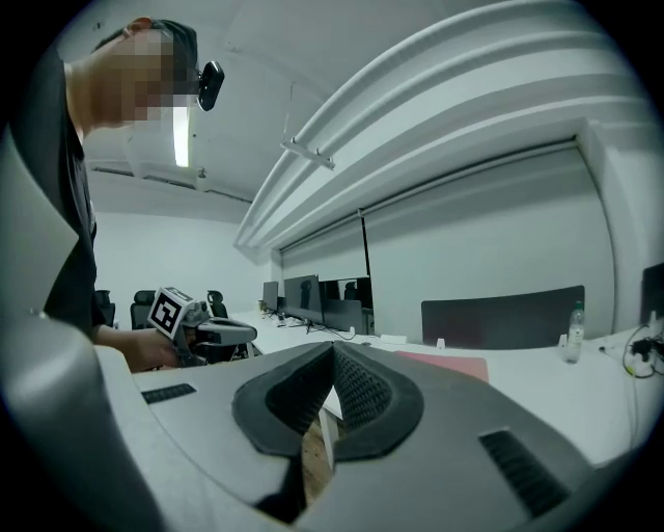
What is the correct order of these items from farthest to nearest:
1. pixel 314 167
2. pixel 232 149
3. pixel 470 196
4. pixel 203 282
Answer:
pixel 203 282, pixel 232 149, pixel 314 167, pixel 470 196

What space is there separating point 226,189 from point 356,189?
3225 millimetres

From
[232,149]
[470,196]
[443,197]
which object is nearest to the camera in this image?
[470,196]

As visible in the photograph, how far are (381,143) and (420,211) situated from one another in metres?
0.56

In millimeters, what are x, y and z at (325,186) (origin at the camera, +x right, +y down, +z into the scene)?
(-81, -715, 1349)

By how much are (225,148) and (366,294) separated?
9.762 feet

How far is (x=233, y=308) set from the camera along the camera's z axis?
257.0 cm

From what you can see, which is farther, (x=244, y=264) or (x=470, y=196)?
(x=244, y=264)

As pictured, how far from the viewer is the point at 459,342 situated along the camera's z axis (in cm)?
59.7

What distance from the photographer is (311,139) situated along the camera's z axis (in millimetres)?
844

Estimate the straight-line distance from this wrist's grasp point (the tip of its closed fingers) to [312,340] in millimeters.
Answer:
1066

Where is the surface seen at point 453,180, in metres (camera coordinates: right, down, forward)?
(0.812, -0.570, 0.833)

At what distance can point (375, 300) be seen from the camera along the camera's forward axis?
4.272 ft

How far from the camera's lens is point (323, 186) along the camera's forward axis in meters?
1.35

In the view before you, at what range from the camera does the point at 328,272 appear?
176.4 cm

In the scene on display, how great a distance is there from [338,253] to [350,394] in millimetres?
1588

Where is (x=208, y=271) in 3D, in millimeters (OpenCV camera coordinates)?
(-2320, 134, 2426)

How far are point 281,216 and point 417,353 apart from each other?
201.9cm

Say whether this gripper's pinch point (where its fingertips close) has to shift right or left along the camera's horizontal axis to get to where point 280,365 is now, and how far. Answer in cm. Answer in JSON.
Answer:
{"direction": "left", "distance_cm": 2.0}

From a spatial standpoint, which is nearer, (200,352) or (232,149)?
(200,352)

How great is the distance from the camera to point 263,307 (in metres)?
2.24

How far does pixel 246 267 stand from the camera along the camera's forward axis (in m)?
2.93

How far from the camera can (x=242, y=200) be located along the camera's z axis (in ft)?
10.43

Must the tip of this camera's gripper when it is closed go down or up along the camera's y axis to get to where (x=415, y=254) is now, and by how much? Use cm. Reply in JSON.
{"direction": "up", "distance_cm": 12.8}

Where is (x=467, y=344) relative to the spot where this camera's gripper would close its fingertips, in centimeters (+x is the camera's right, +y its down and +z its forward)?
(64.5, 33.0, 46.0)

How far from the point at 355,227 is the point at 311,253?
756 mm
